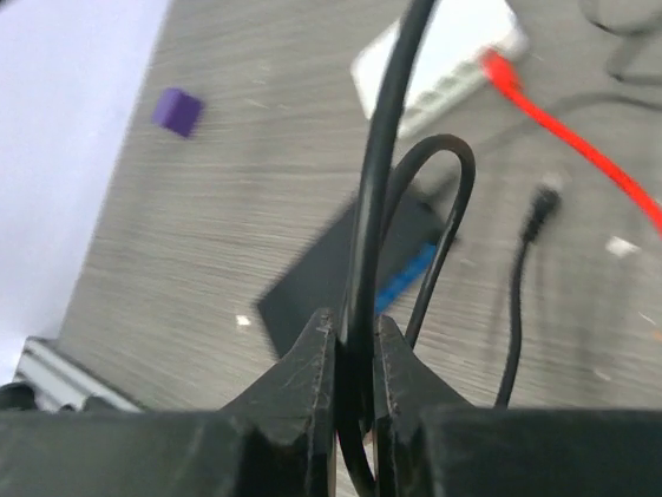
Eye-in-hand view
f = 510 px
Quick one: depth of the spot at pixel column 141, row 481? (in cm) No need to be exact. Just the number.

3

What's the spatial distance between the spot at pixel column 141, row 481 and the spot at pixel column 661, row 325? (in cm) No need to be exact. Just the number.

25

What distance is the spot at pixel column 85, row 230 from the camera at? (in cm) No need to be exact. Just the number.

72

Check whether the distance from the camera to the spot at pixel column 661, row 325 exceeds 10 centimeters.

yes

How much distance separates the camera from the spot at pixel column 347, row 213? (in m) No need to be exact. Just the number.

0.33

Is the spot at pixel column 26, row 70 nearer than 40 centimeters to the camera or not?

no

